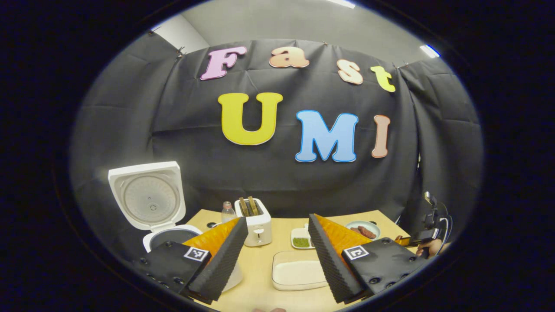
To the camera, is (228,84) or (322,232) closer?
(322,232)

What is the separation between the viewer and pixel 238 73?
2.110 feet

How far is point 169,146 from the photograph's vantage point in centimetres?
69.4

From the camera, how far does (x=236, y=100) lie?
0.670 meters

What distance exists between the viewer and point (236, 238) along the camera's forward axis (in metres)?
0.101

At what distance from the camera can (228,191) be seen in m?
0.762

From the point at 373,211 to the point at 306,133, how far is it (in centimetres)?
80.9

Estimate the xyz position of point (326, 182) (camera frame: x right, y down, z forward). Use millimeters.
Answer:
(288, 155, 757)

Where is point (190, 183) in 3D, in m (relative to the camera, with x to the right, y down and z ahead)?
(-0.549, 0.180, 0.747)

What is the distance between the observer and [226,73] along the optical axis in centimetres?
64.0

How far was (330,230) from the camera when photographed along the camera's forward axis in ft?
0.337

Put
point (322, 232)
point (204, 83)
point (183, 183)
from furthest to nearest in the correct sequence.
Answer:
1. point (183, 183)
2. point (204, 83)
3. point (322, 232)

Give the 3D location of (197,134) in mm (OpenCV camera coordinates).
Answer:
(-457, -161, 694)

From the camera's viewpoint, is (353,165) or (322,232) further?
(353,165)

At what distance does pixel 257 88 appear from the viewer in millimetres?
664

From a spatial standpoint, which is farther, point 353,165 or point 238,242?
point 353,165

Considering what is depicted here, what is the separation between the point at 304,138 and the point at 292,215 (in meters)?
0.527

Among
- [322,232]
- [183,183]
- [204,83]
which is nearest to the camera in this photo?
[322,232]

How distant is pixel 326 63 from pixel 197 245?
1.016 m

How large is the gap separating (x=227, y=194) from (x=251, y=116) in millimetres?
528

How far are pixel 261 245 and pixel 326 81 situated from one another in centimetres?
105.1

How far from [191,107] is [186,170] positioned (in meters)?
0.440

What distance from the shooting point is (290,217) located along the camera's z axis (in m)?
0.797
